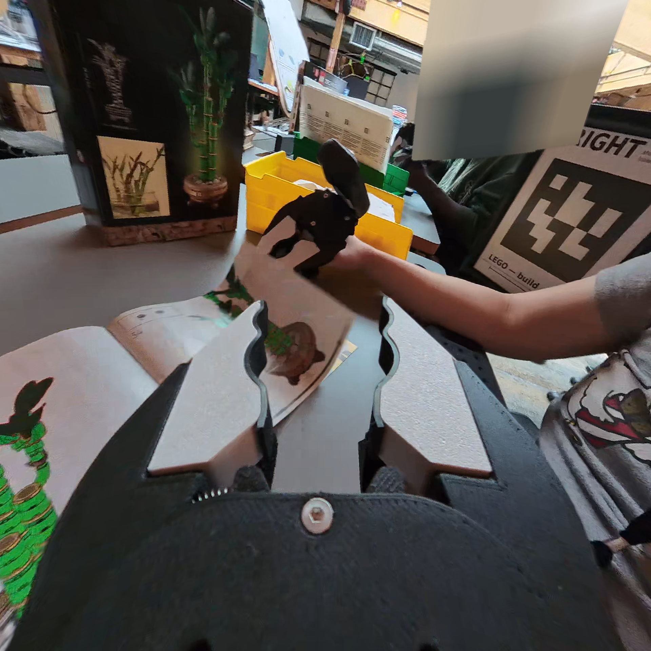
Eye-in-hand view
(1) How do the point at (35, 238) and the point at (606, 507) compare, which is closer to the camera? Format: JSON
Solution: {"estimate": "point at (606, 507)"}
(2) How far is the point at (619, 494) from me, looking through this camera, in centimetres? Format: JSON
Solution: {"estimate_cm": 25.1}
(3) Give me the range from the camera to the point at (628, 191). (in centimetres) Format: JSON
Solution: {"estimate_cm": 37.7}
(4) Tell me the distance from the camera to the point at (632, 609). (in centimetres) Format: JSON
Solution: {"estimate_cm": 21.0}
